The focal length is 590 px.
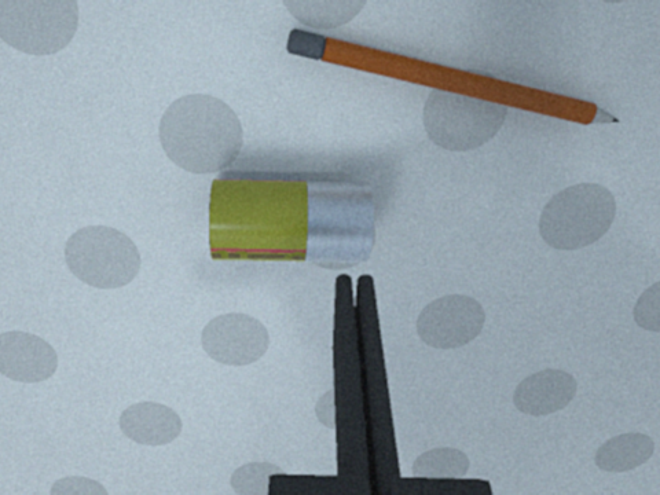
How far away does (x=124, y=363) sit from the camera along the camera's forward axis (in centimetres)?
23.1

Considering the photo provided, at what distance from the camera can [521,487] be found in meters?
0.29

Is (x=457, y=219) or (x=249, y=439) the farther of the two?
(x=249, y=439)

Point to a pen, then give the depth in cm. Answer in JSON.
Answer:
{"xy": [444, 77], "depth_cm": 17.7}

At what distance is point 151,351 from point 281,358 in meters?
0.05

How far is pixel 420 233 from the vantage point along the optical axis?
0.21m

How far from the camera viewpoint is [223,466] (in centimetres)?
26.6

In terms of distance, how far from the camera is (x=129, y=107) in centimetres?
18.0

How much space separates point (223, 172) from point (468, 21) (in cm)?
8.8

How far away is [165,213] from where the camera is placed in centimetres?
19.9

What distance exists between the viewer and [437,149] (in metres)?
0.20

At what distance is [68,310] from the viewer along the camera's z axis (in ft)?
0.71

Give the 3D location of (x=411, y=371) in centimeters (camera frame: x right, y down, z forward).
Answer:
(3.3, 5.1, 24.5)

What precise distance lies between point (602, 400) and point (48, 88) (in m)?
0.25

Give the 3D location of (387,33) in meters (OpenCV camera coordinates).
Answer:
(0.017, -0.063, 0.176)

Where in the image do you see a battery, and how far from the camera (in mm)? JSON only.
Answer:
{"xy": [290, 220], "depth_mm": 177}

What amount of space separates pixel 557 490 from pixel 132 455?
20.0 centimetres
